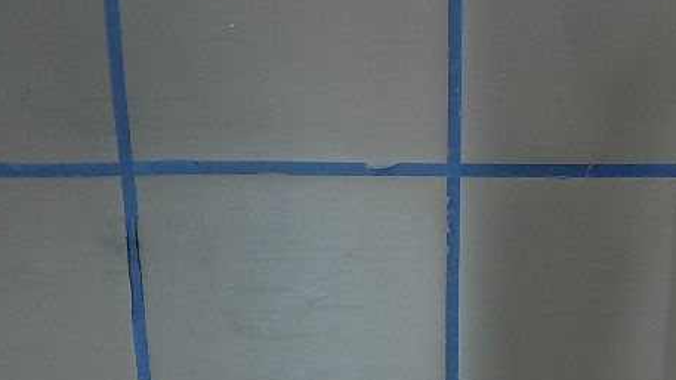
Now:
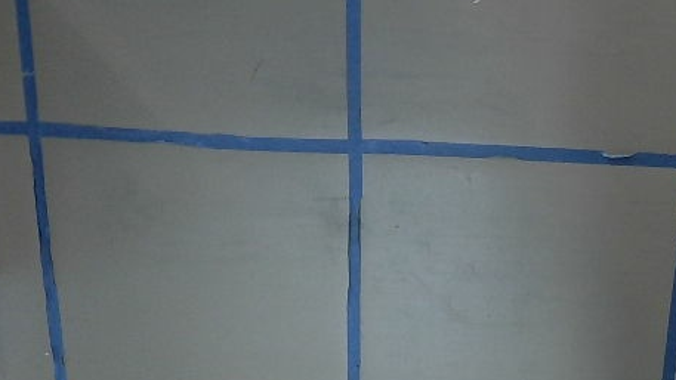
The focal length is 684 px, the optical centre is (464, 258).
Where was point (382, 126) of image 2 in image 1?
[152, 148]
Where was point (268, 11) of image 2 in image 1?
[31, 42]
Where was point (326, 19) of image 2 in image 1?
[88, 48]
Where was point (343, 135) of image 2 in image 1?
[115, 158]
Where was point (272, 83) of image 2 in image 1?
[41, 112]
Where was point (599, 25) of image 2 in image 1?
[351, 44]
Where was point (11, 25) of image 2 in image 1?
out of view
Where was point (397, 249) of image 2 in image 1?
[177, 268]
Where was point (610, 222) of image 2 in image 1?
[380, 230]
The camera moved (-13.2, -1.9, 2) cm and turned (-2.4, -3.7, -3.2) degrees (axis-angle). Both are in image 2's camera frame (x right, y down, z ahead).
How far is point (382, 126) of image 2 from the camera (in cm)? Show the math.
Match in image 1: (152, 148)
Lens distortion: small
With the camera's turn undone = (152, 148) rotated by (2.4, 3.7, 3.2) degrees = (209, 106)
Disparity in x = 209 - 382 = -173 px
Pixels from centre = 209 - 464 = -255 px
Depth = (focal length * move right - pixels from centre * move ahead) / disparity = (684 * (-13.2) - (-255) * 2) / (-173) = (-9028.8 - (-510)) / (-173) = -8518.8 / (-173) = 49.2 cm
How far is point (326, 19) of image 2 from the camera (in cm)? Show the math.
Match in image 1: (88, 48)
Lens distortion: small
With the camera's turn undone = (88, 48) rotated by (2.4, 3.7, 3.2) degrees = (151, 4)
Disparity in x = 151 - 326 = -175 px
Pixels from centre = 151 - 464 = -313 px
Depth = (focal length * move right - pixels from centre * move ahead) / disparity = (684 * (-13.2) - (-313) * 2) / (-175) = (-9028.8 - (-626)) / (-175) = -8402.8 / (-175) = 48.0 cm
